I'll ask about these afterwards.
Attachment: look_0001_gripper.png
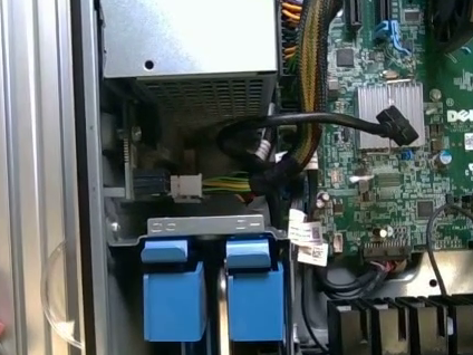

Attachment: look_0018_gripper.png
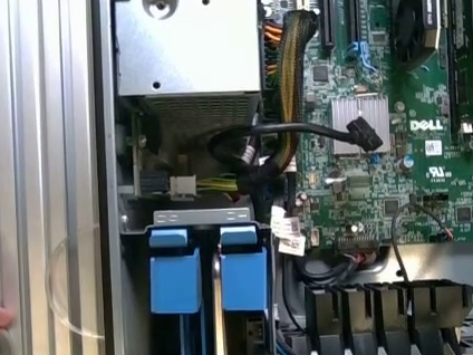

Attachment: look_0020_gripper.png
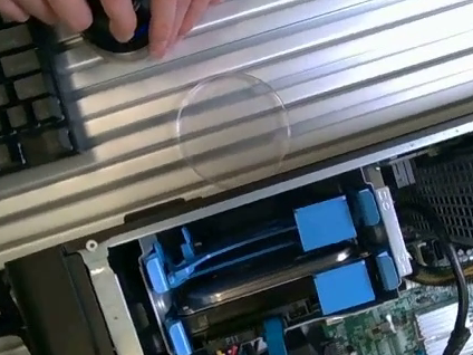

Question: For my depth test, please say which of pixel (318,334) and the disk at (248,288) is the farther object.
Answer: pixel (318,334)

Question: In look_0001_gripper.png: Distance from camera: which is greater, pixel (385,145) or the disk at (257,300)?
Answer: pixel (385,145)

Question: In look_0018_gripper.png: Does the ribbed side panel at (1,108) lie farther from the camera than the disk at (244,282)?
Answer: yes

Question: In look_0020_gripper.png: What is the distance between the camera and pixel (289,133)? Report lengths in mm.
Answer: 371 millimeters

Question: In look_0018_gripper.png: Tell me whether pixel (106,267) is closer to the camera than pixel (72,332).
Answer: yes

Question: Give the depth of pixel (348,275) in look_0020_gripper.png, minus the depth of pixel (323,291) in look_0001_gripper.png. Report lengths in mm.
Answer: -92 millimeters

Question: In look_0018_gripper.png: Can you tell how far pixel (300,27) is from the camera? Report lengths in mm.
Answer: 267 millimeters

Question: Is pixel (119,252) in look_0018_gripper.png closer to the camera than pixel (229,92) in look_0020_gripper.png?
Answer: yes

